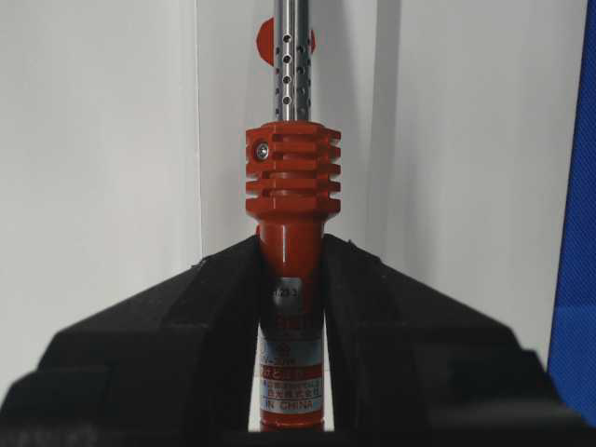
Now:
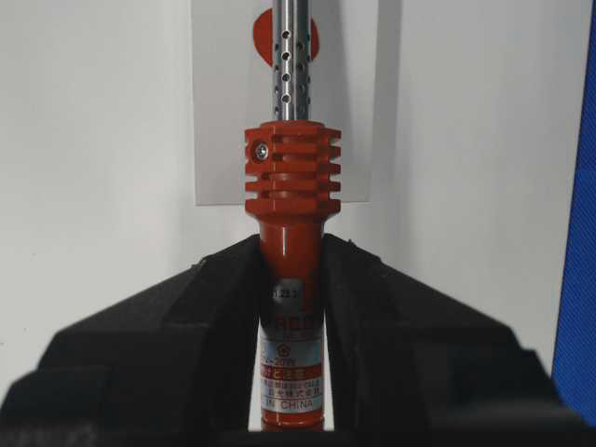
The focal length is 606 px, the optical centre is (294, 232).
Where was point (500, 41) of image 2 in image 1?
[485, 201]
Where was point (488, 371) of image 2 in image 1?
on the gripper
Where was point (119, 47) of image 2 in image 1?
[138, 227]
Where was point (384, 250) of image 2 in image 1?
hidden
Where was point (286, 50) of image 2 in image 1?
moved
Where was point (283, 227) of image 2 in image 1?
moved
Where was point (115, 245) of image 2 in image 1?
hidden
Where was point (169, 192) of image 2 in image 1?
hidden
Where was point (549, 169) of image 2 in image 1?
[532, 307]
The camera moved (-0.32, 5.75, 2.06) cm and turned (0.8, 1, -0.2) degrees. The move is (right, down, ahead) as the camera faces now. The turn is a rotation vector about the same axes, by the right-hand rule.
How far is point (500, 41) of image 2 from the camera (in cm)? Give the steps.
Match in image 1: (485, 201)
Lens distortion: small
With the camera's turn undone = (485, 201) rotated by (-0.8, -1, 0.2) degrees = (473, 210)
Shift in y = 210 - 41 = 169 px
Pixels from centre = 210 - 232 = -22 px
Depth = (focal length × move down - pixels from centre × move ahead) / shift = (606 × 5.75 - (-22) × 2.06) / 169 = (3484.5 - (-45.32)) / 169 = 3529.82 / 169 = 20.9 cm
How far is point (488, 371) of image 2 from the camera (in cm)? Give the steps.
Match in image 1: it moves with the camera, so can't triangulate
Estimated depth ≈ 7.3 cm
